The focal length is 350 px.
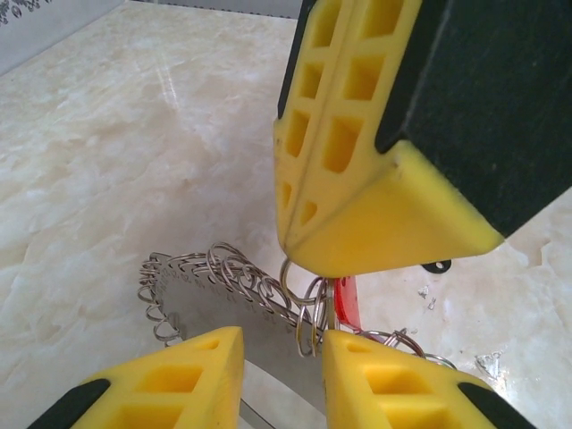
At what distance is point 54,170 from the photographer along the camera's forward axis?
0.341m

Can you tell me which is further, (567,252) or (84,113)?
(84,113)

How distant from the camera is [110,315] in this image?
0.241 meters

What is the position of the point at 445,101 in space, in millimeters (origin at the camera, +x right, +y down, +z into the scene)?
(24, -17, 50)

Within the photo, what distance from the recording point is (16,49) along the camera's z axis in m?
0.507

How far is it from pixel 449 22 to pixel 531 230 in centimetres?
29.2

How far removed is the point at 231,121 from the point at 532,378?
1.100 ft

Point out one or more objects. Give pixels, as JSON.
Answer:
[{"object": "red-headed key", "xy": [346, 302]}, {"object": "keyring", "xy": [192, 284]}]

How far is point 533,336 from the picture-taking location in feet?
0.728

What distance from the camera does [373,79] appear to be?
0.064 m

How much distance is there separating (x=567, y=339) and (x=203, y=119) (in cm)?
36.5

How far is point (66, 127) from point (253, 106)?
20.9cm

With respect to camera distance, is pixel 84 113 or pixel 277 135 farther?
pixel 84 113

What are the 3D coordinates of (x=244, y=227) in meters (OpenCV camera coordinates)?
(-0.029, 0.008, 0.288)

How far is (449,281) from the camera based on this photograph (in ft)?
0.819

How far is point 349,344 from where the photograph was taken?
0.081 metres

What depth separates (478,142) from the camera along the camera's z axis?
55 mm

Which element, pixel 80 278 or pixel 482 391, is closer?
pixel 482 391
